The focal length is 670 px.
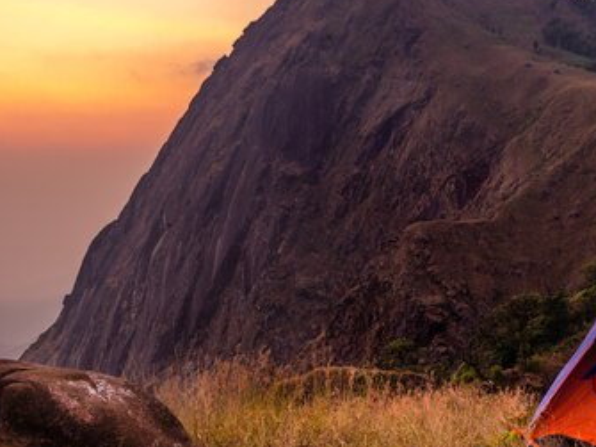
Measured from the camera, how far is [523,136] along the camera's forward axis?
52.6m

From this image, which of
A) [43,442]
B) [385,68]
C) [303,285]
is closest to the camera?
[43,442]

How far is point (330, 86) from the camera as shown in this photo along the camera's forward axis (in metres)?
75.6

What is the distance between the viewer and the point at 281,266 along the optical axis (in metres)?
63.0

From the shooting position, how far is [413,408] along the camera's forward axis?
650 centimetres

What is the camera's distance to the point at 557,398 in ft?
29.6

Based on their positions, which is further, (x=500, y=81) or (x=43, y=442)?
(x=500, y=81)

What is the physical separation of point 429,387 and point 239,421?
325 cm

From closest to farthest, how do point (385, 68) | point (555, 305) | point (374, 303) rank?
point (555, 305)
point (374, 303)
point (385, 68)

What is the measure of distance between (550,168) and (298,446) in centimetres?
4367

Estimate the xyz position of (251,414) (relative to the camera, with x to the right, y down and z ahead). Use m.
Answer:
(-0.38, 1.58, 5.72)

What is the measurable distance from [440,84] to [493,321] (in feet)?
129

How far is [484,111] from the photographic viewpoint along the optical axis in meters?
59.5

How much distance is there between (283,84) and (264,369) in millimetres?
73202

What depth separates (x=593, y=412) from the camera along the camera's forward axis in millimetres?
8702

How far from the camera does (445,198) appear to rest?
55860mm

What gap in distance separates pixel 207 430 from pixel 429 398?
2998mm

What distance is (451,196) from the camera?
2186 inches

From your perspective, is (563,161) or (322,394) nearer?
(322,394)

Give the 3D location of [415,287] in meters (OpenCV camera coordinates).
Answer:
(6.60, 3.55, 37.37)

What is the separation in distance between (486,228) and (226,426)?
36.8 metres

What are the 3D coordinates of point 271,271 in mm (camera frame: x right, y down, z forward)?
(-2415, 4416, 63167)

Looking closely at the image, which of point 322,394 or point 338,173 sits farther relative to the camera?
point 338,173
